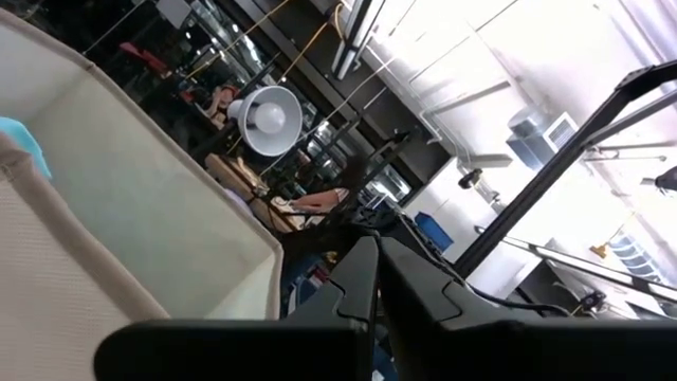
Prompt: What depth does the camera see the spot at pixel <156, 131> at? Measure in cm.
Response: About 38.0 centimetres.

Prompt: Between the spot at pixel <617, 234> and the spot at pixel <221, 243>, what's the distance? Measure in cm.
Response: About 399.3 centimetres.

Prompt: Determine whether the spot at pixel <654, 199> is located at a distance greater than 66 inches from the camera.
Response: Yes.

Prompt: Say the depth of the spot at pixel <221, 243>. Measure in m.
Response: About 0.390 metres.

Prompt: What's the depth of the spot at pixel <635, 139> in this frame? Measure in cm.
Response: About 272.1 centimetres.

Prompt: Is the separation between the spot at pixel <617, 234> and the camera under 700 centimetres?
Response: Yes.

